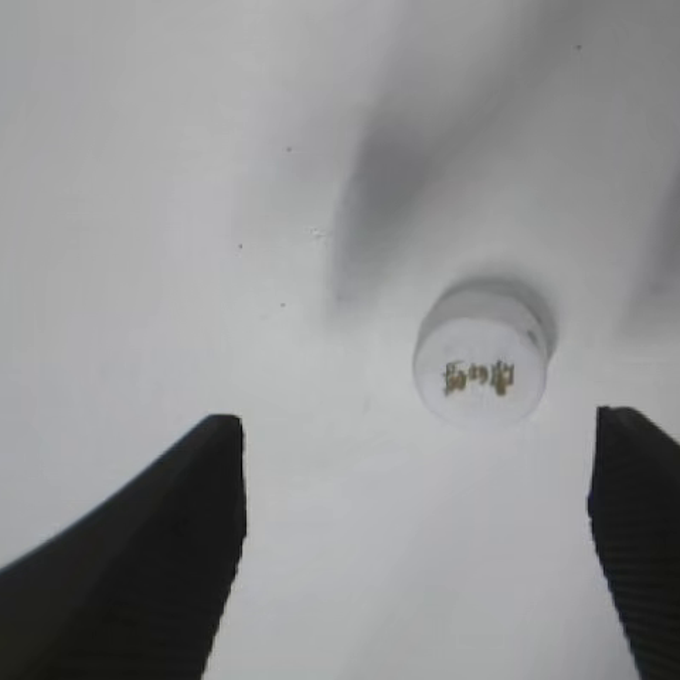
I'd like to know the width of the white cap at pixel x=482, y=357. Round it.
1 inch
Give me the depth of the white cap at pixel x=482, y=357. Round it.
6 inches
